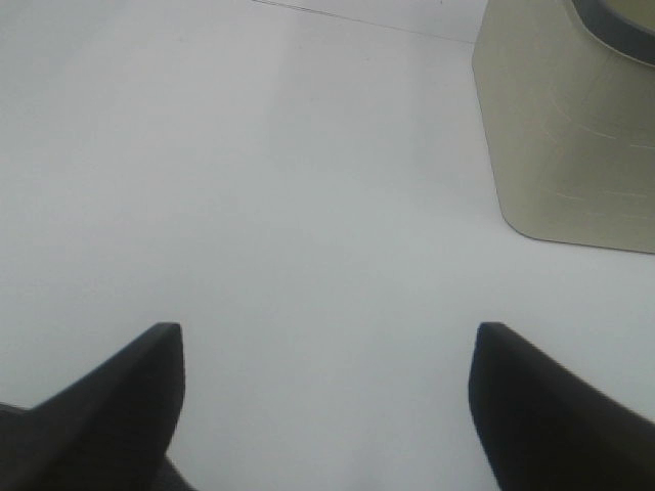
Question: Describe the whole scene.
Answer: Two dark gripper fingers reach in from the bottom of the view over a plain, pale grey-white surface. Part of a beige or olive container with a dark rim shows in the top right corner. The rest of the surface is mostly empty.

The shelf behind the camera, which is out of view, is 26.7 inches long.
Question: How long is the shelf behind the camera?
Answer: The shelf is 26.7 inches long.

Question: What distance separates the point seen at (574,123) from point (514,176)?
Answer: 0.09 meters

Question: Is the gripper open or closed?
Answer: The gripper is open.

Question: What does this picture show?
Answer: It shows a pale, mostly bare surface seen past two dark gripper fingers, with part of a beige, dark-rimmed container at the upper right.

